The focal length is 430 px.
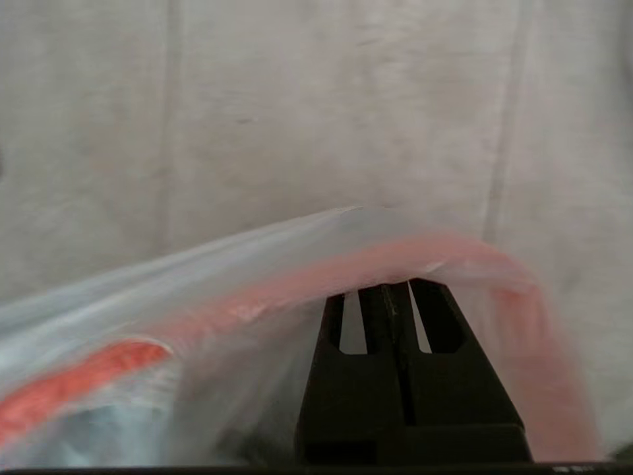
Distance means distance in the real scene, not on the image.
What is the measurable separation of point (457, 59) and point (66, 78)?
38.5 cm

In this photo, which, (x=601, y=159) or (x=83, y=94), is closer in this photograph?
(x=601, y=159)

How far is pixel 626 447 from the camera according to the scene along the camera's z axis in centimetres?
34.0

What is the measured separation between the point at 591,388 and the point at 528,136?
22.0cm

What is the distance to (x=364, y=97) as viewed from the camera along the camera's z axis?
0.37 meters

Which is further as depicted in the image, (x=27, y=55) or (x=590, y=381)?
(x=27, y=55)

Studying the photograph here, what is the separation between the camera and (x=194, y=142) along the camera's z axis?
415 mm

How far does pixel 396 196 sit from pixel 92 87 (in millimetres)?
324

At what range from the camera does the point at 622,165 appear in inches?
12.60

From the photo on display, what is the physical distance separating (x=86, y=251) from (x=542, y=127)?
0.46 m

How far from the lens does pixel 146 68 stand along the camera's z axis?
1.385ft

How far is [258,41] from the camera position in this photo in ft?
1.28

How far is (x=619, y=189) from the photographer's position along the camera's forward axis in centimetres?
32.2

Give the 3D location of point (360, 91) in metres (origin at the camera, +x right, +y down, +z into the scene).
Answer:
(0.038, -0.128, 0.370)

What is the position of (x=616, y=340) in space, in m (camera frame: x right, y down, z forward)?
(0.249, 0.085, 0.334)

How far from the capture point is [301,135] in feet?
1.27

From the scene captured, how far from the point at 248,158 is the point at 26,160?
251 mm

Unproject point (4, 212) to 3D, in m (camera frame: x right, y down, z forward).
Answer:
(-0.338, -0.027, 0.480)

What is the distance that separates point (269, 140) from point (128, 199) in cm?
16.2

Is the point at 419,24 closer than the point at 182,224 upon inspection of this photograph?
Yes

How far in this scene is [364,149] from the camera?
374mm
